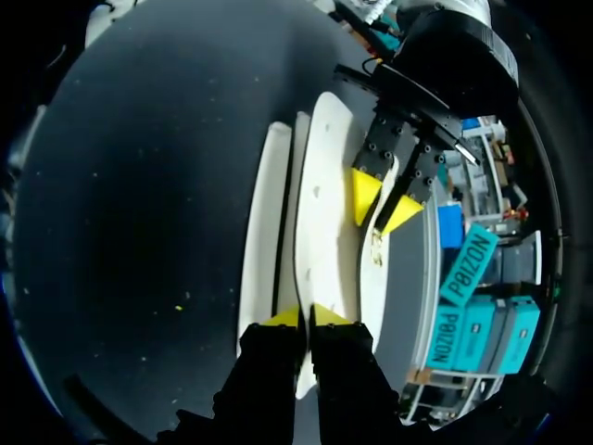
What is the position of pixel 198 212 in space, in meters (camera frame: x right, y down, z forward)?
(-0.066, -0.011, 0.107)

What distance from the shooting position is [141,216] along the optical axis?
8.1 centimetres

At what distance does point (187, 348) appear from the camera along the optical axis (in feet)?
0.296

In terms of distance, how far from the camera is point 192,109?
0.329ft

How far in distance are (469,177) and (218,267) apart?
2912 mm

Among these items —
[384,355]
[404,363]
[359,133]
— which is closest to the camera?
[359,133]

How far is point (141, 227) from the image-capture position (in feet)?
0.265

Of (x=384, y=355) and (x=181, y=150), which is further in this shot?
(x=384, y=355)

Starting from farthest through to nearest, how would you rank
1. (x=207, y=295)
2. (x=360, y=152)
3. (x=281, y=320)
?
(x=360, y=152) → (x=207, y=295) → (x=281, y=320)

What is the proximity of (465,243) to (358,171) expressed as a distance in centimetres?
82.0

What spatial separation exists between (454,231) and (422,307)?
37.3 centimetres

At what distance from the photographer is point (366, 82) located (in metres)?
0.111

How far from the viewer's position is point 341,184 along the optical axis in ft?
0.431

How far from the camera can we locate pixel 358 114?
0.258 m

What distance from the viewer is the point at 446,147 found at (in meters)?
0.118

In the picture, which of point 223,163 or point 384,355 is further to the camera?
point 384,355

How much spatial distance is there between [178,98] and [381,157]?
0.497ft

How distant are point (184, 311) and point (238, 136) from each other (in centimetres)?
12.4

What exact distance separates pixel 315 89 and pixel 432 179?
0.556 ft

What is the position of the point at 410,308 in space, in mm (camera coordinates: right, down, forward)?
(231, 174, 371)

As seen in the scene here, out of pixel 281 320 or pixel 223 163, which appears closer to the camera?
pixel 281 320

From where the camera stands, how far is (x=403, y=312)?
1.114ft

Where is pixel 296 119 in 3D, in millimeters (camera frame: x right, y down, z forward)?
(-9, -103, 162)
